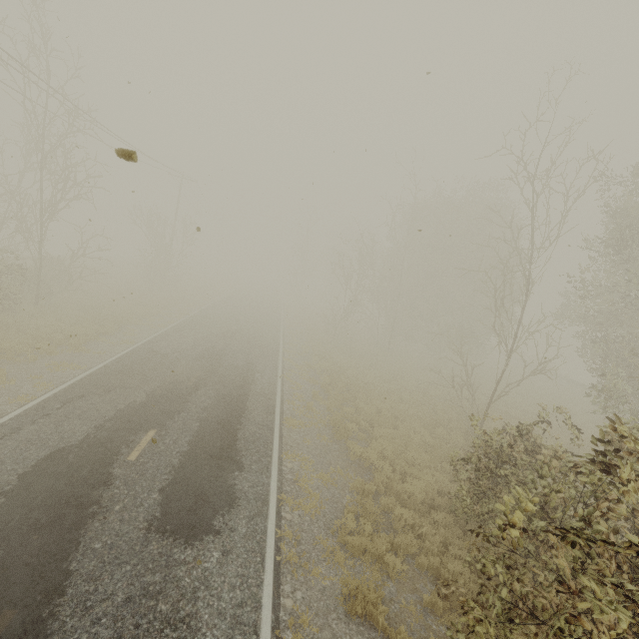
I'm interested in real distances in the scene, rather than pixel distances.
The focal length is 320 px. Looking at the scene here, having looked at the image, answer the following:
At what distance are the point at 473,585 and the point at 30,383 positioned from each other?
45.7ft

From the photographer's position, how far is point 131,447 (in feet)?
27.4

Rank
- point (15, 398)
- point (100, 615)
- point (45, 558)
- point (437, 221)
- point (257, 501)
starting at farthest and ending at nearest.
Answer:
point (437, 221) > point (15, 398) > point (257, 501) > point (45, 558) > point (100, 615)

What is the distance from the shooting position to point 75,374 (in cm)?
1186

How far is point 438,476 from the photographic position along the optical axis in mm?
10664

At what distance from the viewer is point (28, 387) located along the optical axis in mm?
10398

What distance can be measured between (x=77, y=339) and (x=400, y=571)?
595 inches

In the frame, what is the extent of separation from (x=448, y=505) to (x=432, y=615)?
3.38 m

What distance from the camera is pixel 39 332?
45.5 feet

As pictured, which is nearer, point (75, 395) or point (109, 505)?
point (109, 505)

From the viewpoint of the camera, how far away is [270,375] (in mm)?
16141

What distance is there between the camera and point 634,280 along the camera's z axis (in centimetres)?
1178

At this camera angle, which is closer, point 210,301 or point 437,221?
point 437,221

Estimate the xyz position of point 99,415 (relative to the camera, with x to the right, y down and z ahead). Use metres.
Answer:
(-6.48, 2.84, 9.41)

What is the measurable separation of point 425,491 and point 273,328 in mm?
19224

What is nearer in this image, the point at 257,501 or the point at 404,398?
the point at 257,501

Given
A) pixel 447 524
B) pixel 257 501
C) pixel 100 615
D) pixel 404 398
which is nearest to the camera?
pixel 100 615

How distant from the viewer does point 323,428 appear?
12484 millimetres

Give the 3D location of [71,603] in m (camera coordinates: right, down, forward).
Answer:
(-3.69, 4.22, 4.75)

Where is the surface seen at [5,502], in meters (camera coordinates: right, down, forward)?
(-5.96, 3.48, 6.06)

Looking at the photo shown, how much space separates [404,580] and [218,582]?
389 centimetres
